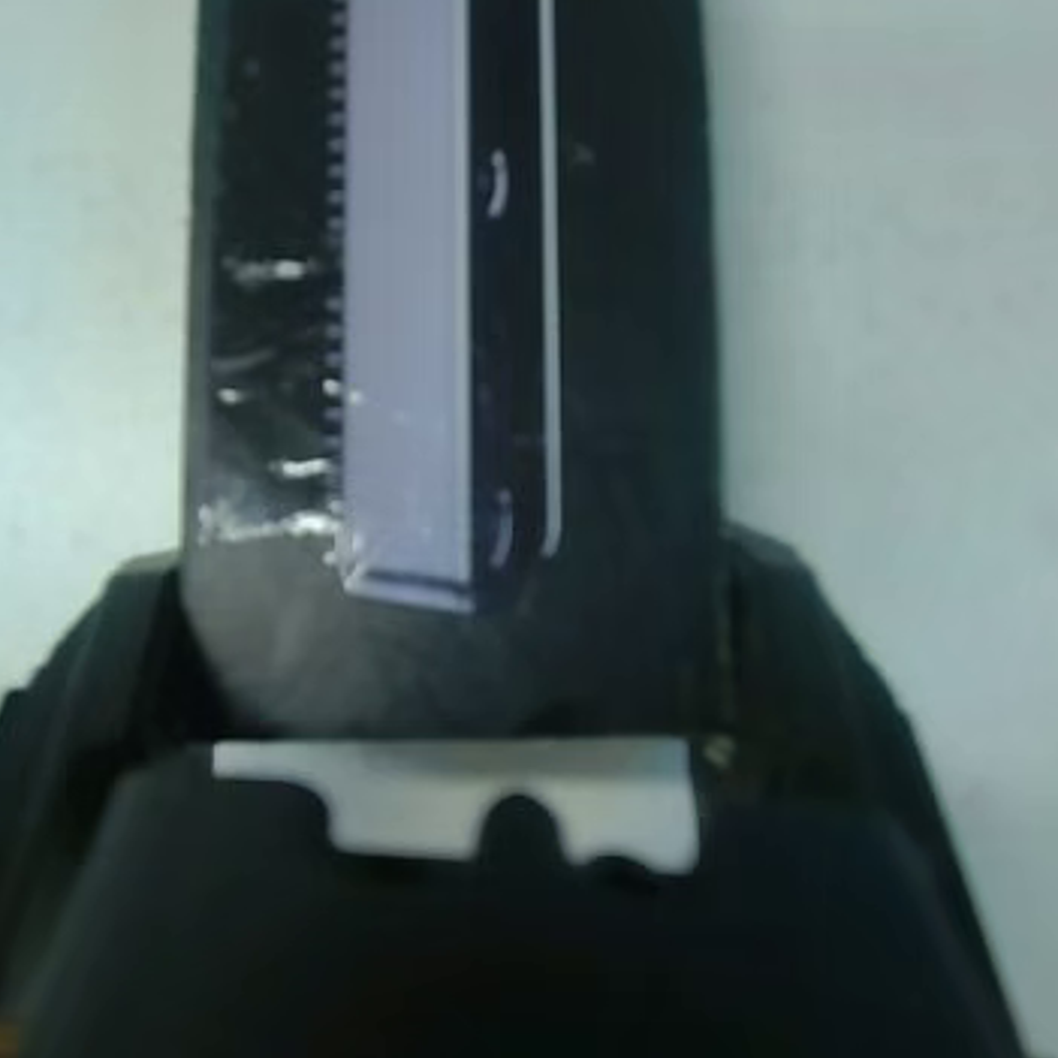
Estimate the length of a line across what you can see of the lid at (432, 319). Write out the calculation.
Actual size ≈ 5.8 cm
Edge pixels: (194, 319), (712, 319)
Apparent size = 712 − 194 = 518 px
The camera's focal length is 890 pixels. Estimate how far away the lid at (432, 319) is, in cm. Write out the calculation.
Distance = focal length × actual size / apparent size = 890 × 5.8 / 518 = 10.0 cm
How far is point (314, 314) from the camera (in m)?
0.10
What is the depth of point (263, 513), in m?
0.10
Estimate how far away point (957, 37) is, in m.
0.14
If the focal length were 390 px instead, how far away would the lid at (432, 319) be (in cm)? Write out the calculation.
Distance = focal length × actual size / apparent size = 390 × 5.8 / 518 = 4.4 cm
